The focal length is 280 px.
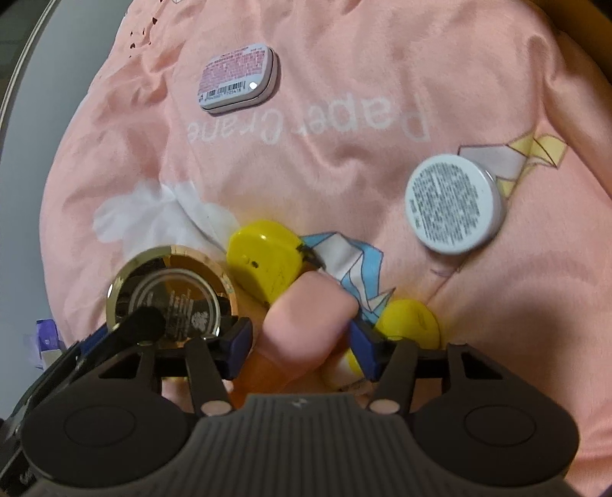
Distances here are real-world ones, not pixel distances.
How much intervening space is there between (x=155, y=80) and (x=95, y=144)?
3.91 inches

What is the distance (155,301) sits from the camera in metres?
0.13

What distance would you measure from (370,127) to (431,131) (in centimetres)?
3.0

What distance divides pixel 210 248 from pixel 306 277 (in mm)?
81

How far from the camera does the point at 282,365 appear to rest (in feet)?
0.44

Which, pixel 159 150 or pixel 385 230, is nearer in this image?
pixel 385 230

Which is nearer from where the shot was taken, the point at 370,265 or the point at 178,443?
the point at 178,443

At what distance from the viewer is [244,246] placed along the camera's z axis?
0.557 ft

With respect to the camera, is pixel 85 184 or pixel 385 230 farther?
pixel 85 184

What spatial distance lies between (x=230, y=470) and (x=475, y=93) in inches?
6.10

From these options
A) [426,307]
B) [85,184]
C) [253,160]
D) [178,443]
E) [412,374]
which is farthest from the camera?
[85,184]

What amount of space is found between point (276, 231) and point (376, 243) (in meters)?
0.06

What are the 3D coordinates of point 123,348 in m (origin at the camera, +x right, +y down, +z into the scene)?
(-0.084, 0.043, 0.111)

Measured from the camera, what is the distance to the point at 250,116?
0.543 feet

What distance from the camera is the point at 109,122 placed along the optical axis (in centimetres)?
21.2

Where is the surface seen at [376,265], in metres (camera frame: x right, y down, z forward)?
(0.038, 0.004, 0.143)

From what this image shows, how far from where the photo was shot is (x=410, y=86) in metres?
0.11

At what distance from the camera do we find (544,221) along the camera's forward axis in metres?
0.09

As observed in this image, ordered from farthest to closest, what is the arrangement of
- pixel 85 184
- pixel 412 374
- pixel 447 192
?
pixel 85 184 → pixel 447 192 → pixel 412 374

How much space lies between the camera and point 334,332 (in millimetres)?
136

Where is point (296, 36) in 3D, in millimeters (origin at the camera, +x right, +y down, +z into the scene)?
(-3, -138, 140)

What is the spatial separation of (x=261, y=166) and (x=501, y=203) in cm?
12.8

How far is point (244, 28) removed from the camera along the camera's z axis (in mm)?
163
